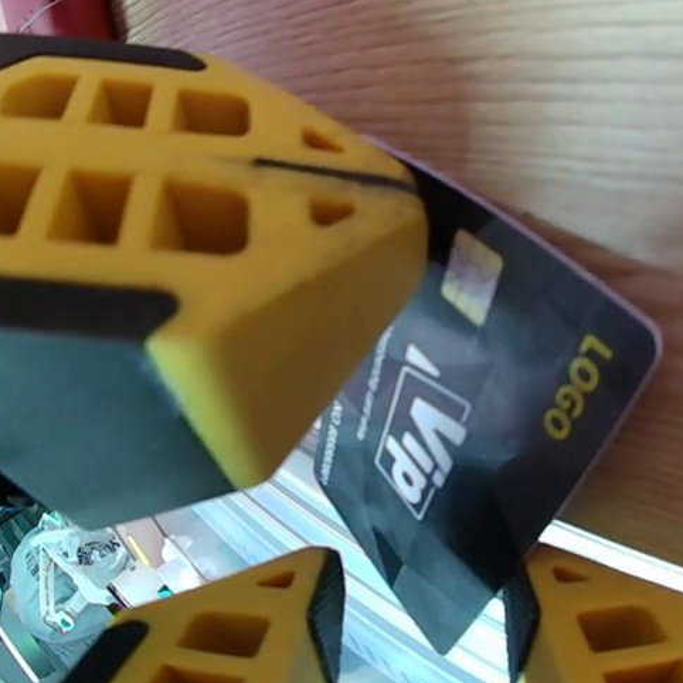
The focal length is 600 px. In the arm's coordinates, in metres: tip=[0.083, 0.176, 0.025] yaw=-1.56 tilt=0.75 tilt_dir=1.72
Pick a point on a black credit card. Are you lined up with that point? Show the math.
Black credit card: at (495, 425)
Spot straight below the gripper: (457, 545)
Offset right in the image ≈ 0.001 m
Offset up in the image ≈ 0.028 m
Image right, in the arm's axes = (cos(yaw), sin(yaw)) = (cos(-1.56), sin(-1.56)) = (0.011, -1.000)
Image up, in the arm's axes = (-sin(yaw), cos(yaw)) = (1.000, 0.011)
Move = offset right × image right + offset up × image up = 0.001 × (0.011, -1.000) + 0.028 × (1.000, 0.011) = (0.028, -0.001) m
Target = tip + move = (0.083, 0.176) + (0.028, -0.001) = (0.111, 0.175) m
Distance to move = √(0.028² + (-0.001)²) = 0.028 m
Lined up (within 0.02 m)? 0.028 ≥ 0.02, so no
